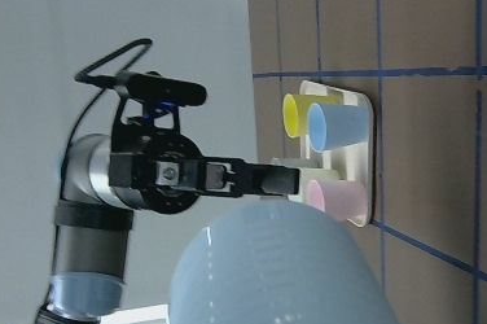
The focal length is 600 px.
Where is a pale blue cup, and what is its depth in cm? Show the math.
Position in the image: (336, 126)
Opposite edges: (308, 127), (368, 127)
Span in the image = 368 - 308 = 60 px
Real span ≈ 9.8 cm
Distance from the camera = focal length × real span / span in the image = 600 × 9.8 / 60 = 98.0 cm
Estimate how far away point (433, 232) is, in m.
0.812
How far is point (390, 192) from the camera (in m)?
0.919
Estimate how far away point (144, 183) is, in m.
0.466
